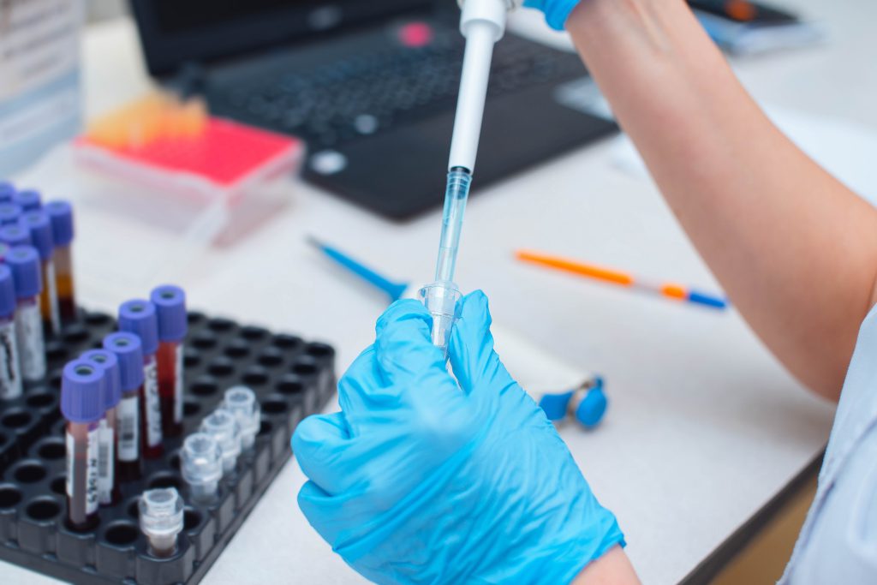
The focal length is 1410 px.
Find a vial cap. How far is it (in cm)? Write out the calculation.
Position in the image: (81, 392)
Opposite edges: (80, 360), (81, 422)
Size in the image = sqrt((81 - 80)**2 + (422 - 360)**2) = 62 px
Physical size ~ 2.5 cm
Distance = focal length * physical size / size in the image = 1410 * 2.5 / 62 = 56.9 cm
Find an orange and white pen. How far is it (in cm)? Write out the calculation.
Position in the image: (623, 280)
Opposite edges: (516, 253), (726, 304)
Size in the image = sqrt((726 - 516)**2 + (304 - 253)**2) = 216 px
Physical size ~ 12.1 cm
Distance = focal length * physical size / size in the image = 1410 * 12.1 / 216 = 79.0 cm
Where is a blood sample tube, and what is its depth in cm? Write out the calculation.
Position in the image: (81, 440)
Opposite edges: (81, 360), (81, 530)
Size in the image = 530 - 360 = 170 px
Physical size ~ 6.8 cm
Distance = focal length * physical size / size in the image = 1410 * 6.8 / 170 = 56.4 cm
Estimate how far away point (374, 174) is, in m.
0.85
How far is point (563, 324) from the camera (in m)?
0.75
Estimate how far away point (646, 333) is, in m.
0.75
